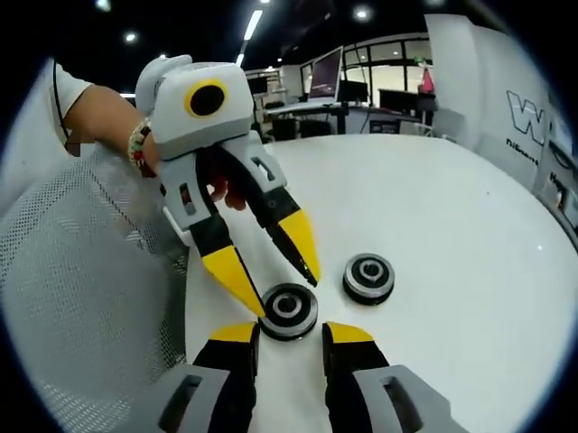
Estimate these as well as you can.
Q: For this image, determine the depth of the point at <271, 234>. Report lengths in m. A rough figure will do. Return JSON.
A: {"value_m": 0.13}
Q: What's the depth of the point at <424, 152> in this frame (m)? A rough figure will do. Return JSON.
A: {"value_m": 0.46}
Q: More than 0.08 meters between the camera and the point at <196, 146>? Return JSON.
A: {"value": true}
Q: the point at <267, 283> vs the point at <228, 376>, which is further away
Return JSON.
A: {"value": "point at <267, 283>"}
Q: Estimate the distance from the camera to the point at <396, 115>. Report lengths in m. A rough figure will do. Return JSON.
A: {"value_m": 1.62}
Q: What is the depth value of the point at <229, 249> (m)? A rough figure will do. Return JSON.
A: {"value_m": 0.11}
